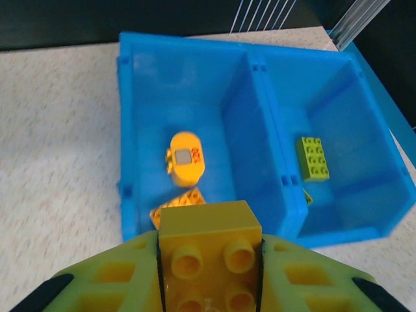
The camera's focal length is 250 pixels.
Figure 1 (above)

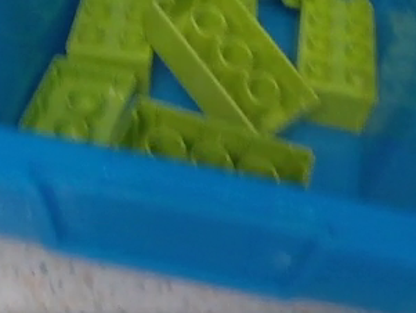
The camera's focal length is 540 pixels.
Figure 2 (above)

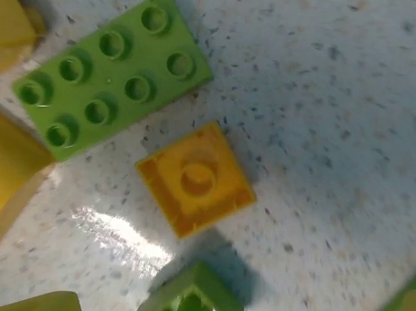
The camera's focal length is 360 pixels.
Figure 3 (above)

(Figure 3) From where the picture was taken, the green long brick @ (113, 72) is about 12.5 cm away.
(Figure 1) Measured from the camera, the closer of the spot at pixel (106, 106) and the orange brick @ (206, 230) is the orange brick @ (206, 230).
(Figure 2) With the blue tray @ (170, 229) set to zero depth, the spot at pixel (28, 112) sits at 4.7 cm.
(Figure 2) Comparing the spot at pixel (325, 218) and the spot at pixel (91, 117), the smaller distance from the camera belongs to the spot at pixel (325, 218).
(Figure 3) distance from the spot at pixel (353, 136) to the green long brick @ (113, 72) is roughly 8.7 cm
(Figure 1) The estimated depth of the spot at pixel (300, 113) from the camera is 42.1 cm.
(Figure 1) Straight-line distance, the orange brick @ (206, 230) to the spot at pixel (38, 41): 41.3 cm.
